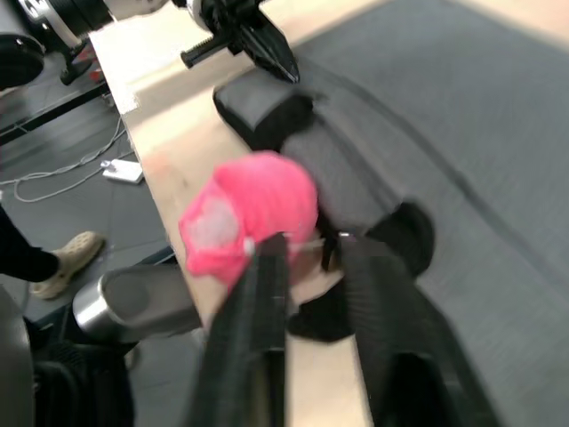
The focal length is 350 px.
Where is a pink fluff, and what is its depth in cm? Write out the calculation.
Location: (269, 191)
Opposite edges: (185, 244), (315, 187)
Size in the image = √((315 - 185)² + (244 - 187)²) = 142 px
Real size ≈ 8.6 cm
Depth = focal length × real size / size in the image = 350 × 8.6 / 142 = 21.2 cm
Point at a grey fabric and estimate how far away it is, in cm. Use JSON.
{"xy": [443, 104], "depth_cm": 25.7}
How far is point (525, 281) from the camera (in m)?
0.19
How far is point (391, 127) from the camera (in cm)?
24.8
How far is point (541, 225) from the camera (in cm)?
20.2
